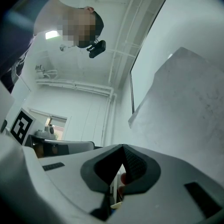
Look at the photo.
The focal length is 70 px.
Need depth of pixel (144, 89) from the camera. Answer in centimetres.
I'd say 21.5 cm.

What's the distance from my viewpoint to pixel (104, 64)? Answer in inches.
79.2 in from the camera.

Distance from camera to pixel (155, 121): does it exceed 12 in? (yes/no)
No.

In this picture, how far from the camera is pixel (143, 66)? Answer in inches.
Somewhere near 9.6 in.

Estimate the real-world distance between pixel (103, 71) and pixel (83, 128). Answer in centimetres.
I'd say 203.3 cm.

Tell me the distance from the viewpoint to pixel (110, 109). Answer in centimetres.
I'd say 213.2 cm.

